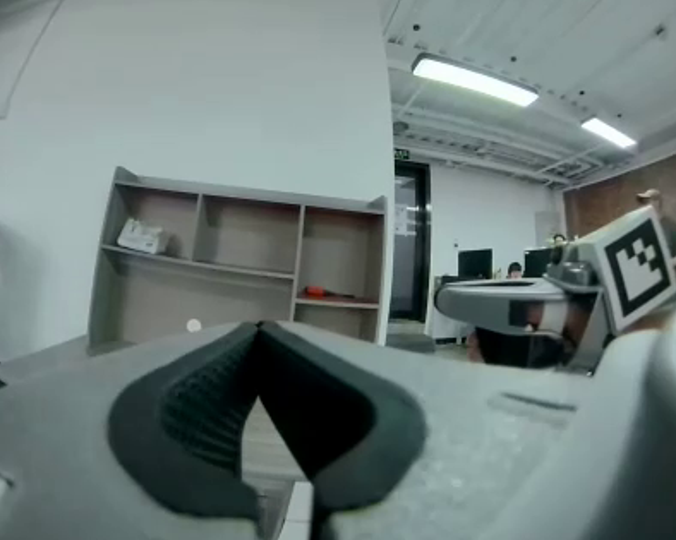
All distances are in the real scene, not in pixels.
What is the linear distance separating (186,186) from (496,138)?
379.8 cm

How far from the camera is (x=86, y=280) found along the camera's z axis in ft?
2.230

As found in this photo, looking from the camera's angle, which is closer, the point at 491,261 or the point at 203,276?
the point at 203,276

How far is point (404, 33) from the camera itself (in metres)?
1.585

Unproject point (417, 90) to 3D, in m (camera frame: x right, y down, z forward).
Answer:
(0.925, -1.758, 2.291)

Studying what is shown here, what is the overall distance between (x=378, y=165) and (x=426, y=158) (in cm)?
353.9

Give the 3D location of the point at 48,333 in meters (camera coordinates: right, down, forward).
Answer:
(-1.081, 0.347, 0.643)

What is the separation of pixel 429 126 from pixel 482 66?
1.009 metres

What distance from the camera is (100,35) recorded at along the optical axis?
55.5 centimetres

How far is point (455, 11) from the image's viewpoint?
52.50 inches

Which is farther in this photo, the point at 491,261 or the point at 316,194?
the point at 491,261

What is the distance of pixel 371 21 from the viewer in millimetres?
908

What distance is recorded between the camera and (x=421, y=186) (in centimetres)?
408.3

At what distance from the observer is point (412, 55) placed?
5.835 feet

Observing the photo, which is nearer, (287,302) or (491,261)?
(287,302)

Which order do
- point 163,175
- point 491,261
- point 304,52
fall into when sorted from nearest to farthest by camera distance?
point 163,175 → point 304,52 → point 491,261

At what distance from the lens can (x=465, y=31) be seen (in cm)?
150.3

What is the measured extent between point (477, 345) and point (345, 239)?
0.677m

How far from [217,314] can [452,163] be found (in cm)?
432.0

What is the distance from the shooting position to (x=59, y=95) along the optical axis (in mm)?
541

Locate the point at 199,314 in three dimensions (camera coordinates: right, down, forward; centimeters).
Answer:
(-44.3, 16.7, 79.1)

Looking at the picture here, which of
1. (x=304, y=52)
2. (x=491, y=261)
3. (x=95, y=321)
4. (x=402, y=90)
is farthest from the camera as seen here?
(x=491, y=261)

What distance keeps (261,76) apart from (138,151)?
1.914ft
